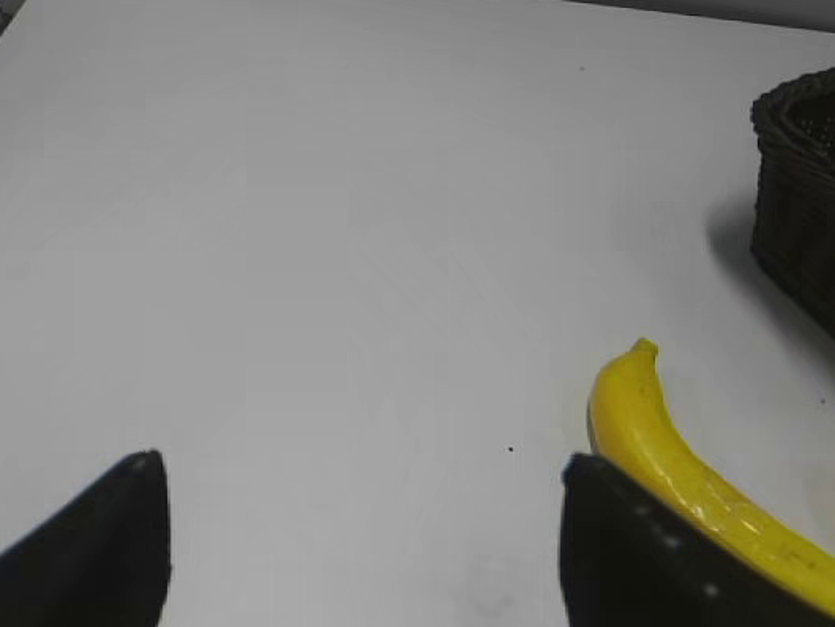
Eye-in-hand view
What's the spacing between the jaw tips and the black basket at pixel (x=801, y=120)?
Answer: around 44.8 centimetres
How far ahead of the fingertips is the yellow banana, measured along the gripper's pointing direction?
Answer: around 22.4 centimetres
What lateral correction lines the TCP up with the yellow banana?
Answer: right 13.2 centimetres
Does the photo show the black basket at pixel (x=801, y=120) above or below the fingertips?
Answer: above
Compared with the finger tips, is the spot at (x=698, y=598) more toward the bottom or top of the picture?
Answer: bottom
